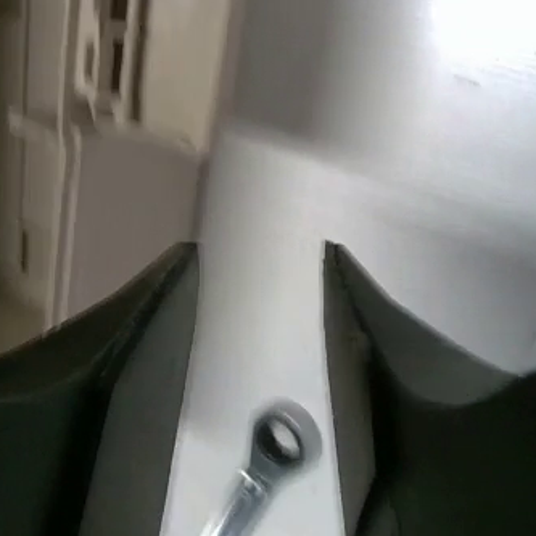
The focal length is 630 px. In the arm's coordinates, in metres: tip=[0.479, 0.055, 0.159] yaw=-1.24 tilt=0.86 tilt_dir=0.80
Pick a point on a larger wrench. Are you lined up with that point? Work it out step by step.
Larger wrench: at (284, 435)
Where the gripper would land if lowered straight down: (427, 182)
Error right in the image ≈ -0.072 m
Error up in the image ≈ -0.142 m
Image right, in the arm's axes = (cos(yaw), sin(yaw)) = (cos(-1.24), sin(-1.24)) = (0.325, -0.946)
Image up, in the arm's axes = (-sin(yaw), cos(yaw)) = (0.946, 0.325)
Move = error right * image right + error up * image up = -0.072 * (0.325, -0.946) + (-0.142) * (0.946, 0.325) = (-0.158, 0.022) m
Goal = tip + move = (0.479, 0.055) + (-0.158, 0.022) = (0.321, 0.077) m
Distance to move = sqrt((-0.158)^2 + 0.022^2) = 0.160 m
Lined up (within 0.02 m)? 0.160 >= 0.02, so no
